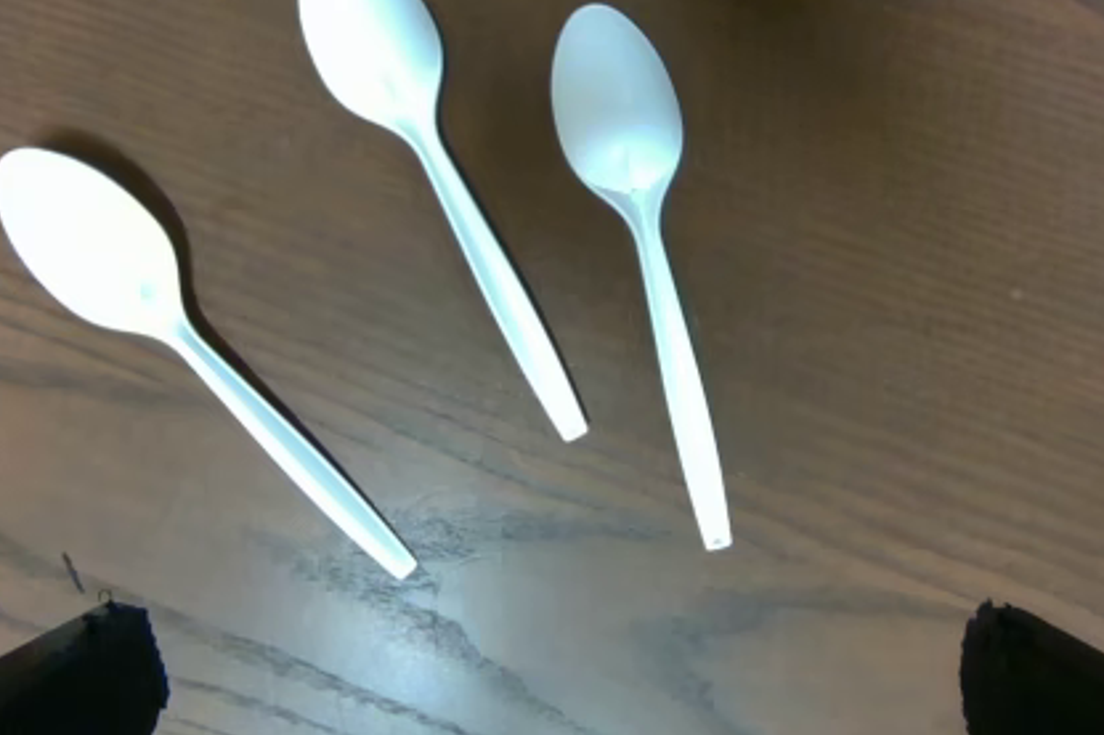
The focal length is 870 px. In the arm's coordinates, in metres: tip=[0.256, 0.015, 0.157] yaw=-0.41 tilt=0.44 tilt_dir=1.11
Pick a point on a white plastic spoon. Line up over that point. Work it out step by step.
White plastic spoon: at (86, 237)
Spot straight below the gripper: (535, 453)
Gap right in the image ≈ -0.134 m
Gap up in the image ≈ 0.065 m
Image right, in the arm's axes = (cos(yaw), sin(yaw)) = (cos(-0.41), sin(-0.41)) = (0.917, -0.399)
Image up, in the arm's axes = (-sin(yaw), cos(yaw)) = (0.399, 0.917)
Move = gap right × image right + gap up × image up = -0.134 × (0.917, -0.399) + 0.065 × (0.399, 0.917) = (-0.097, 0.113) m
Goal = tip + move = (0.256, 0.015) + (-0.097, 0.113) = (0.159, 0.128) m
Distance to move = √((-0.097)² + 0.113²) = 0.149 m
Lined up to begin with (within 0.02 m)? 0.149 ≥ 0.02, so no
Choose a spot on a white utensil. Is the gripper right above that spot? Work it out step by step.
White utensil: at (375, 51)
Spot straight below the gripper: (535, 453)
Gap right in the image ≈ -0.048 m
Gap up in the image ≈ 0.120 m
Image right, in the arm's axes = (cos(yaw), sin(yaw)) = (cos(-0.41), sin(-0.41)) = (0.917, -0.399)
Image up, in the arm's axes = (-sin(yaw), cos(yaw)) = (0.399, 0.917)
Move = gap right × image right + gap up × image up = -0.048 × (0.917, -0.399) + 0.120 × (0.399, 0.917) = (0.004, 0.129) m
Goal = tip + move = (0.256, 0.015) + (0.004, 0.129) = (0.260, 0.144) m
Distance to move = √(0.004² + 0.129²) = 0.129 m
Lined up (within 0.02 m)? 0.129 ≥ 0.02, so no
